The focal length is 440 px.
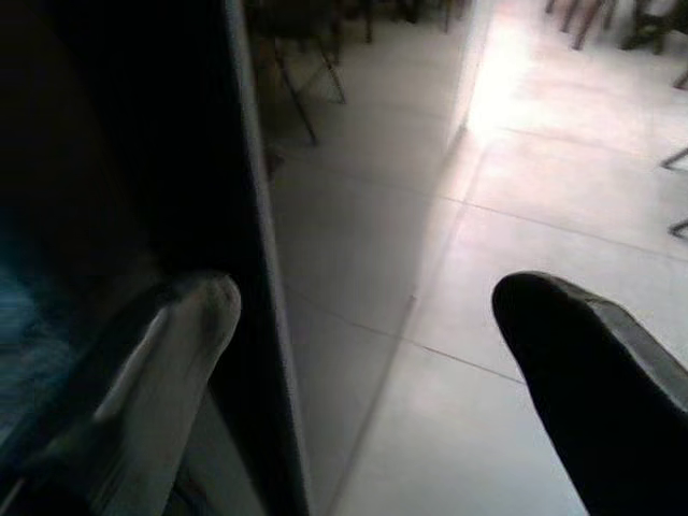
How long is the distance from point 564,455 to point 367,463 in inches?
32.77

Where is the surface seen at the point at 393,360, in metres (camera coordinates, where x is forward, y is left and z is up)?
(0.950, -0.109, -0.224)

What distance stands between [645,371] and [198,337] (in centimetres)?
7.6

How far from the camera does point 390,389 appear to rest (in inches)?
36.14

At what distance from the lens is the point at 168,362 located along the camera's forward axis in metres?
0.071

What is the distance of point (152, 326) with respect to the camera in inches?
2.77

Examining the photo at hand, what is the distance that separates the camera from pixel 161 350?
0.229 ft

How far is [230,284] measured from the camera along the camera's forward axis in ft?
0.350

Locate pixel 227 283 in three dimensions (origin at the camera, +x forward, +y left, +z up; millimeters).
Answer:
(105, 28, -6)

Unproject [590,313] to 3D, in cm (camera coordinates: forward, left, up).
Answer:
(7.6, -4.3, -1.0)

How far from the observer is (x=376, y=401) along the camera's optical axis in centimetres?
90.1

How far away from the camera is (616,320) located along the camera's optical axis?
74mm

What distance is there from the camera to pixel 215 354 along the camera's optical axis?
0.098 meters

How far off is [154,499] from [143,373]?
21mm

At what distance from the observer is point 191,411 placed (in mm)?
82

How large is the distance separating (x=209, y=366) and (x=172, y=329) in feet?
0.074
